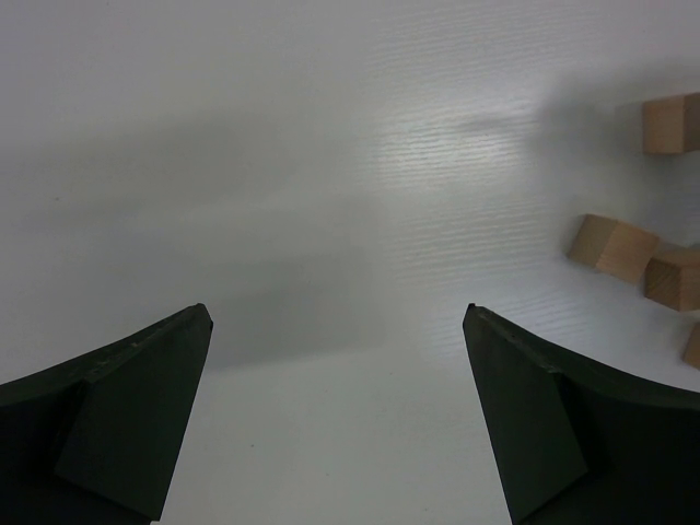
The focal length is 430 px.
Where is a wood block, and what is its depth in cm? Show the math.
Location: (614, 246)
Edges: (604, 271), (623, 222)
Span in the image = √((623 - 604)² + (271 - 222)²) = 53 px
Physical span ≈ 2.9 cm
Distance from the camera = focal length · physical span / span in the image = 430 · 2.9 / 53 = 23.5 cm
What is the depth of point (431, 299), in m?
0.269
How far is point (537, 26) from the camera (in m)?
0.235
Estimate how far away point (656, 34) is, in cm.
24.0
